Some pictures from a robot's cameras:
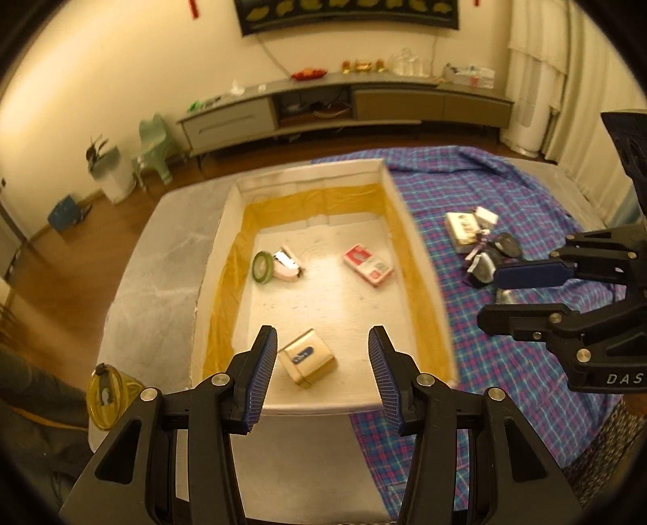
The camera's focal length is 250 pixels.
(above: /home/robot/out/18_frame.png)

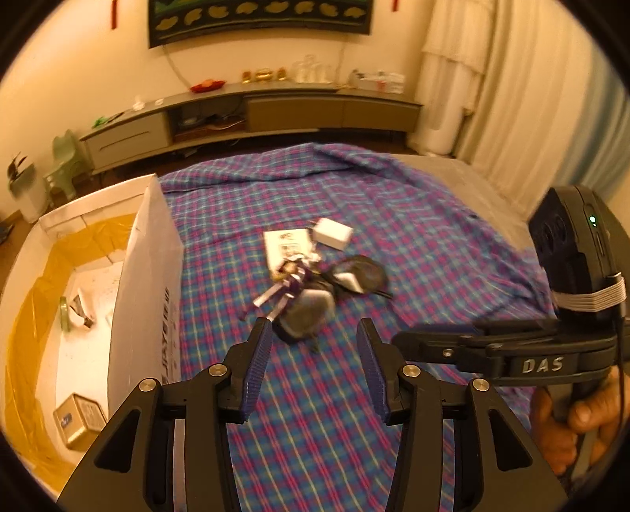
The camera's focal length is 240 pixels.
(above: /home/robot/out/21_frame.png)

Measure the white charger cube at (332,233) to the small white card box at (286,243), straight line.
around 6.2cm

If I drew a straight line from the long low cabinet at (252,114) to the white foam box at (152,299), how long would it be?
around 131.4cm

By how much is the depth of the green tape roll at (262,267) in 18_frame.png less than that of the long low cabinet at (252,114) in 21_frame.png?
79.2cm

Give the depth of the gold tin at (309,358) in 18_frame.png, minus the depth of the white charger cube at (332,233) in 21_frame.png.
-5.6cm

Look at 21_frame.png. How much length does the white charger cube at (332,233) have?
around 5.2cm

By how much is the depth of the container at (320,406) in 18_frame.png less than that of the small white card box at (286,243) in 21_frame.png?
12.3cm

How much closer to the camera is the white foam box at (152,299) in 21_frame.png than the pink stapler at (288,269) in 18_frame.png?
18.4cm

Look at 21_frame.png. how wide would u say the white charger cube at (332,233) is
around 3.4cm

